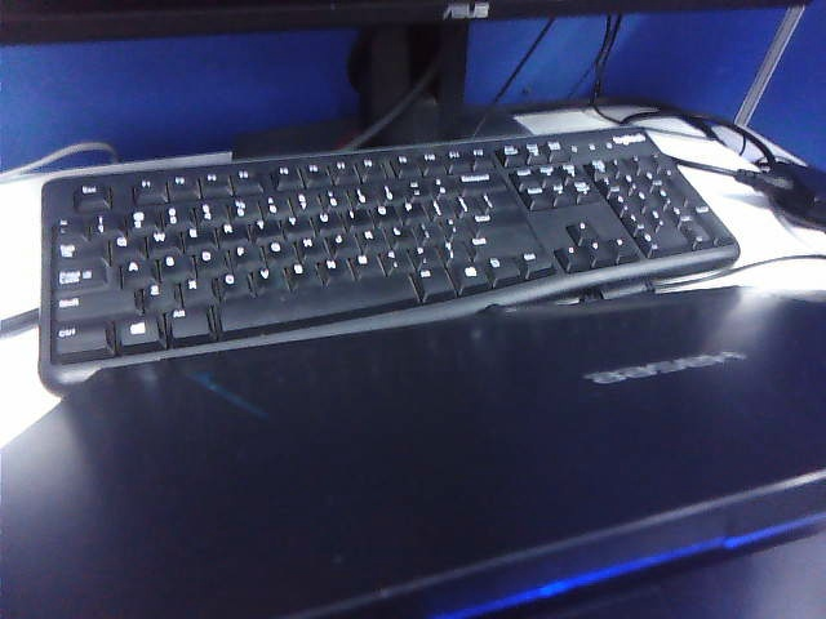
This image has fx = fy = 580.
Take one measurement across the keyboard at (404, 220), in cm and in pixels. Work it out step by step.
True span ≈ 44.0 cm
Edges: (43, 286), (678, 171)
Span in the image = √((678 − 43)² + (286 − 171)²) = 645 px
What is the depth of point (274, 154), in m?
0.47
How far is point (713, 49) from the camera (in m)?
0.62
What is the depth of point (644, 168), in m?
0.46
